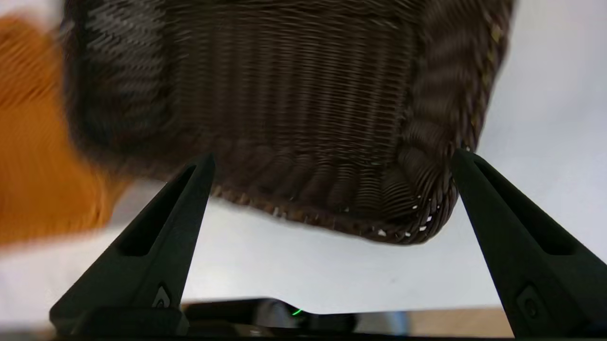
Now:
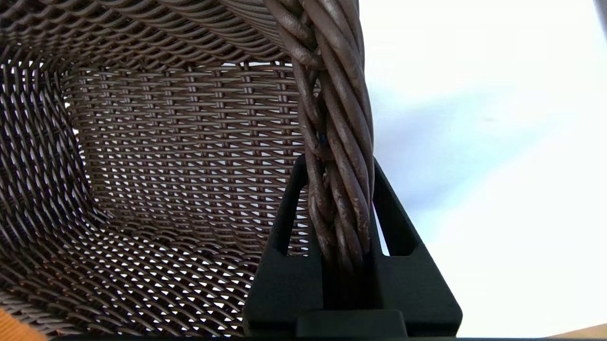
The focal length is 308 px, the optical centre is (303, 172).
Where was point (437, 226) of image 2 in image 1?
[515, 159]
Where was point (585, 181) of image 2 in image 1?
out of view
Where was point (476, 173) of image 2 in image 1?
[575, 110]
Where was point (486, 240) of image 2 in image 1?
[562, 185]
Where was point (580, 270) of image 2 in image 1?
out of view
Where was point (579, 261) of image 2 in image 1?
out of view
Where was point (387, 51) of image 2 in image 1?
out of view
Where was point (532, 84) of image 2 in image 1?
out of view
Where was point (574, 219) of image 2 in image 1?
out of view
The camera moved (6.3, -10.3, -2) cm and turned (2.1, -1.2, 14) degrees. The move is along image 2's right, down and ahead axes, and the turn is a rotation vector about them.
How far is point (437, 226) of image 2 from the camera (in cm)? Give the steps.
Same point in image 1: (515, 159)
Lens distortion: small
With the camera's turn undone = (515, 159) rotated by (-2.1, 1.2, -14) degrees = (515, 118)
Parallax in y = 118 - 226 = -108 px
Pixels from centre = 118 - 172 = -54 px
Depth = (focal length * move down - pixels from centre * move ahead) / parallax = (308 * (-10.3) - (-54) * (-2)) / (-108) = (-3172.4 - 108) / (-108) = -3280.4 / (-108) = 30.4 cm
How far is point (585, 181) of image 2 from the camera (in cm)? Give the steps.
Same point in image 1: out of view, so can't triangulate
Depth: about 27.0 cm
